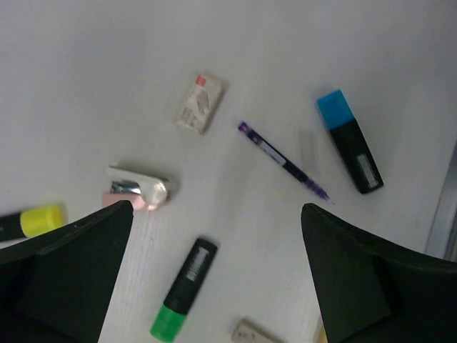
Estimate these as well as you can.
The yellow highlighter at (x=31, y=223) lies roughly 9 inches from the fingertips.
